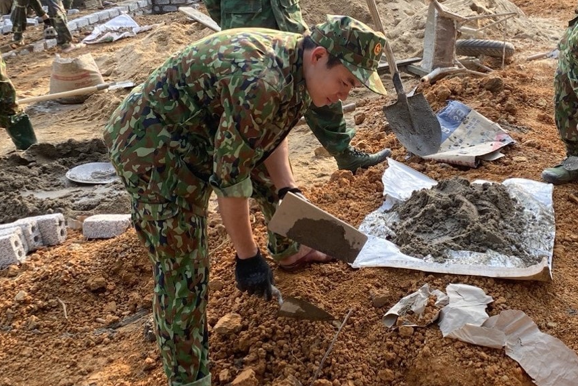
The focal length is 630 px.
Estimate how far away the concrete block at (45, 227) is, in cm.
415.6
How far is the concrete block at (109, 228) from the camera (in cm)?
419.9
